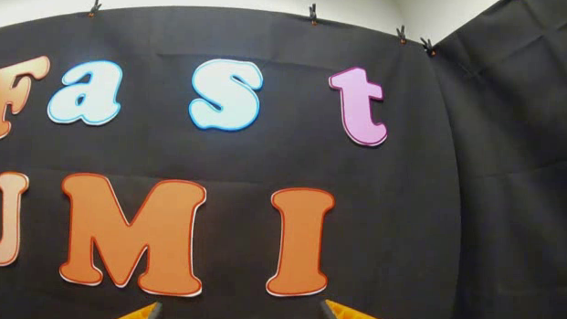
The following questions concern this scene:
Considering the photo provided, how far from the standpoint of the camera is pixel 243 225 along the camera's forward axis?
26.17 inches

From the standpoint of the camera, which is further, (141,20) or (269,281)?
(141,20)

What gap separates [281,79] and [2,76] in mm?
970

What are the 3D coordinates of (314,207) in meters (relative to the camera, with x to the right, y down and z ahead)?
(0.077, 0.130, 0.713)

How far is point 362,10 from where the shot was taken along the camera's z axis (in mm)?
1381

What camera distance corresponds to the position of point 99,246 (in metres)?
0.580

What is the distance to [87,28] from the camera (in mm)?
761

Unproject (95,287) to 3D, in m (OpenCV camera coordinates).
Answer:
(-0.445, 0.349, 0.552)

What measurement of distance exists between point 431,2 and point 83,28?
5.689ft

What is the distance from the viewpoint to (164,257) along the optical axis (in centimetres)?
60.6

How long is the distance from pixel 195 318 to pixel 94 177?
463 millimetres

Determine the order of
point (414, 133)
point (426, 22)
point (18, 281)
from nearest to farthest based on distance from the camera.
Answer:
point (18, 281) → point (414, 133) → point (426, 22)

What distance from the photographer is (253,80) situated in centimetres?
78.6

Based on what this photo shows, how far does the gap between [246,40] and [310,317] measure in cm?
88.9

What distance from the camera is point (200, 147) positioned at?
2.297ft

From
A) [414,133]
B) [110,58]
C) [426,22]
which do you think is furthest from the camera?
[426,22]

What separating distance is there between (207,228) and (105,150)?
34.5cm

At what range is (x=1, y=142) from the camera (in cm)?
60.0

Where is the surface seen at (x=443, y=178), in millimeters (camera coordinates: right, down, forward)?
(504, 57, 845)

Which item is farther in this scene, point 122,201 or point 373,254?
point 373,254

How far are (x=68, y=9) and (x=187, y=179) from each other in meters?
1.076

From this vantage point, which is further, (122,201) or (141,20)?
(141,20)

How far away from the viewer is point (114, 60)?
735 millimetres
